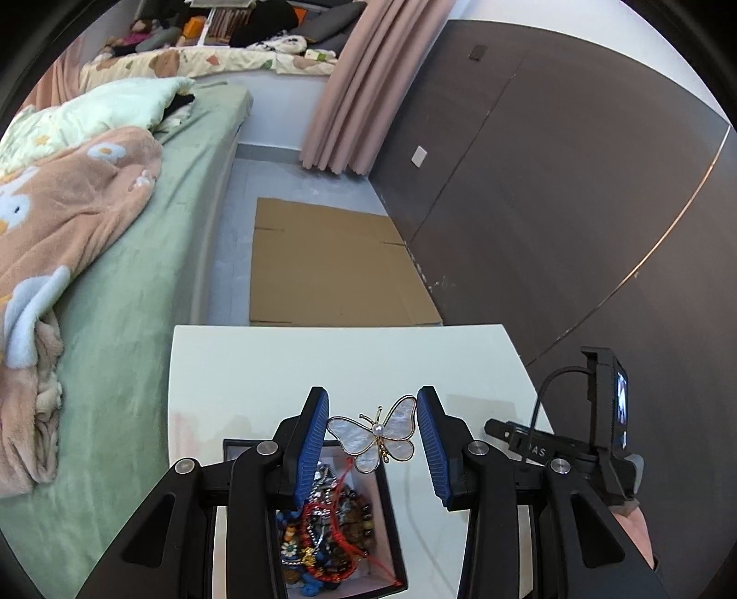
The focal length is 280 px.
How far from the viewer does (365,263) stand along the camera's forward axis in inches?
42.33

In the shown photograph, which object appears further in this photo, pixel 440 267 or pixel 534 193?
pixel 440 267

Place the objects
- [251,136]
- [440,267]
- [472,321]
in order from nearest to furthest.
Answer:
[472,321]
[440,267]
[251,136]

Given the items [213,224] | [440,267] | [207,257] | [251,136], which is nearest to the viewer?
[207,257]

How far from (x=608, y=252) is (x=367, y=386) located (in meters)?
0.640

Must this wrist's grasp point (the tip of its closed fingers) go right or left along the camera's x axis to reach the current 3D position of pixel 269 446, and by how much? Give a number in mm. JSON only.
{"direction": "left", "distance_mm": 30}

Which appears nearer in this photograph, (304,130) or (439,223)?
(439,223)

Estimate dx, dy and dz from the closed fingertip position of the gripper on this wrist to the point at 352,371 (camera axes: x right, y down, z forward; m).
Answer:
(-0.018, 0.014, 0.140)

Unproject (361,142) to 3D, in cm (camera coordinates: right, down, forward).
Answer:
(-5.1, -96.8, 132.4)

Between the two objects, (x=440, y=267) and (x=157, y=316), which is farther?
(x=440, y=267)

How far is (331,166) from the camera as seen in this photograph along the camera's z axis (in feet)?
4.485

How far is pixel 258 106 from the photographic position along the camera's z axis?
1062mm

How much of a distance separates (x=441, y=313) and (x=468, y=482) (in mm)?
1012

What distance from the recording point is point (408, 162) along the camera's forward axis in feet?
4.000

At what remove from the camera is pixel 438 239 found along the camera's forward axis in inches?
41.45

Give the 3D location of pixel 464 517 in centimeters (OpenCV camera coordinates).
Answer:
(8.8, 18.6, 21.1)

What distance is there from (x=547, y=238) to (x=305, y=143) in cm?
122.3

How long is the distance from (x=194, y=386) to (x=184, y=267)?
0.187m

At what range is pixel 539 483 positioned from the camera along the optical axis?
6.1cm

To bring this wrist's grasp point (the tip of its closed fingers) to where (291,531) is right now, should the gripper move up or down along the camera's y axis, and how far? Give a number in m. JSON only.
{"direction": "down", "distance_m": 0.096}

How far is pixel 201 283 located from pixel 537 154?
0.927 meters

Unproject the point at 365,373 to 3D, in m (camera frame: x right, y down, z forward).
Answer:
(-0.005, 0.052, 0.274)

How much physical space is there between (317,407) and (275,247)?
962 millimetres

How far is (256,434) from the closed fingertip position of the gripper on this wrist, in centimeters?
12.6

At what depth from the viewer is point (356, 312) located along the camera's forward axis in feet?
2.985

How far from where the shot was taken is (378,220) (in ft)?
4.308

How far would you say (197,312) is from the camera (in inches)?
16.96
